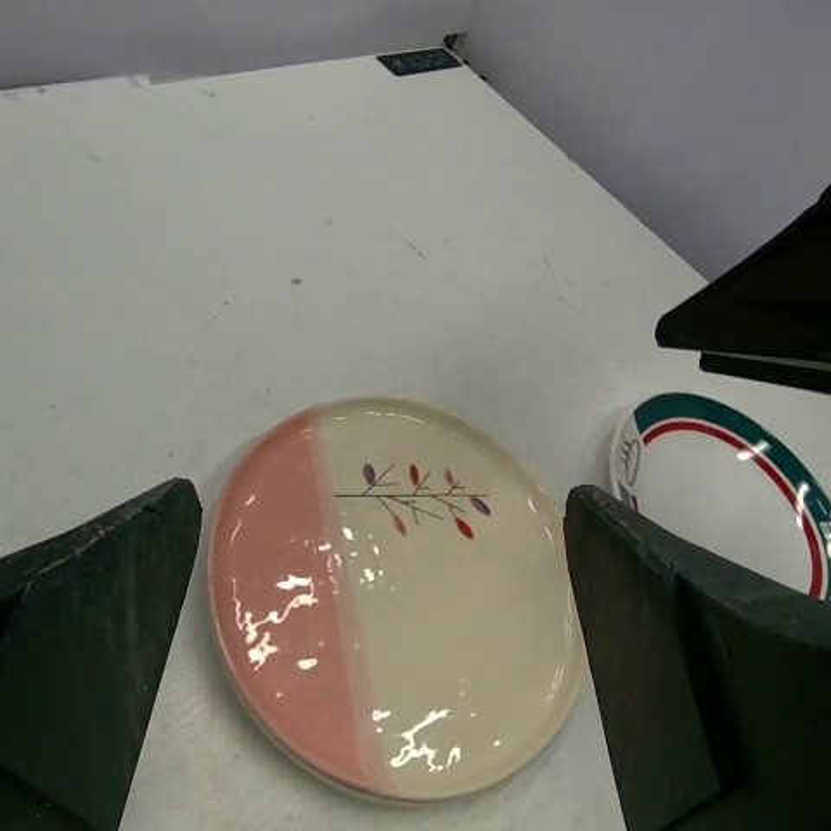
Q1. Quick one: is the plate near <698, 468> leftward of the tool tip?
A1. No

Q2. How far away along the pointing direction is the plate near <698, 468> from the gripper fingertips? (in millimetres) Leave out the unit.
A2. 217

